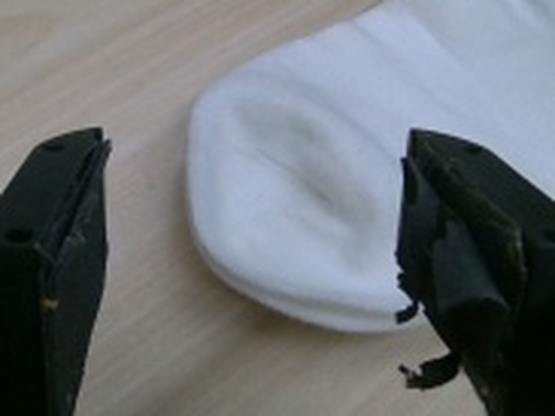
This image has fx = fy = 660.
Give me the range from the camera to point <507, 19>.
Close to 21.6 centimeters.
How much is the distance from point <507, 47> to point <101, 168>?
16.0 centimeters
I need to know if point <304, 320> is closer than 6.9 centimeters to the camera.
No
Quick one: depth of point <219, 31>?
Maybe 19.7 centimeters.
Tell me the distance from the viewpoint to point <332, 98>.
Around 17.5 centimeters.
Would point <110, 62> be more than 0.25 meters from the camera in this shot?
No
